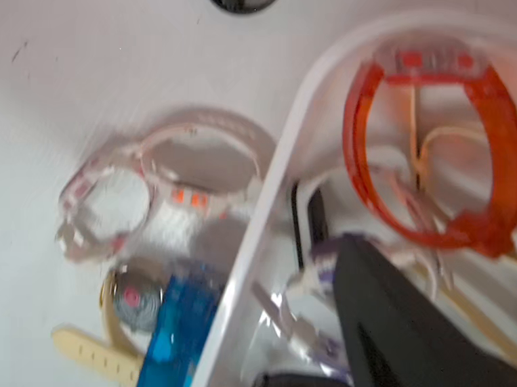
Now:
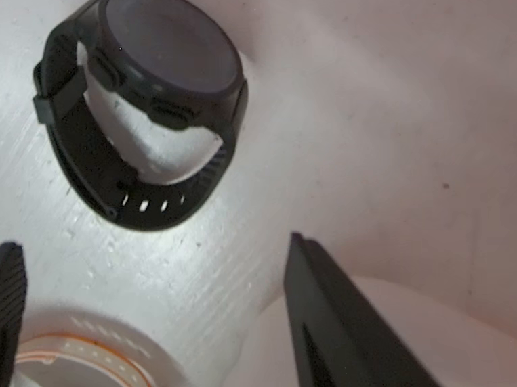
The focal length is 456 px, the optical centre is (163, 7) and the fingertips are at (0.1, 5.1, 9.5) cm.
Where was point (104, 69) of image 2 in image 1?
out of view
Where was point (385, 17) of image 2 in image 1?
out of view
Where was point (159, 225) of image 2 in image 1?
[260, 14]
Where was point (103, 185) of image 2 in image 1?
out of view
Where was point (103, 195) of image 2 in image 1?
out of view
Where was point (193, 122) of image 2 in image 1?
out of view
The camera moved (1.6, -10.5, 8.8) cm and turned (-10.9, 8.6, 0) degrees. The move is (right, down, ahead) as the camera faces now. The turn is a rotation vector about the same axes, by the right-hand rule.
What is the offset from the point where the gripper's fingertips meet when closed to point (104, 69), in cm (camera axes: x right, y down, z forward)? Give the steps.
Same point in image 1: out of view, so can't triangulate
Depth by eye ≈ 11.2 cm
Right of the camera = (x - centre x) · depth / focal length = (104 - 163) · 11.2 / 456 = -1.4 cm
Down from the camera = (y - centre y) · depth / focal length = (69 - 7) · 11.2 / 456 = 1.5 cm
Offset = (right, down, depth) - fingertips = (-1.4, 1.5, 11.2) - (0.1, 5.1, 9.5) = (-1.5, -3.6, 1.7) cm
Is that point where the fingertips would close? no
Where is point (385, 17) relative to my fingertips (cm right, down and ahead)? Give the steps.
Same point in image 1: out of view, so can't triangulate
Depth by eye ≈ 13.4 cm
Right of the camera = (x - centre x) · depth / focal length = (385 - 163) · 13.4 / 456 = 6.5 cm
Down from the camera = (y - centre y) · depth / focal length = (17 - 7) · 13.4 / 456 = 0.3 cm
Offset = (right, down, depth) - fingertips = (6.5, 0.3, 13.4) - (0.1, 5.1, 9.5) = (6.4, -4.8, 3.9) cm
Is that point where the fingertips would close? no
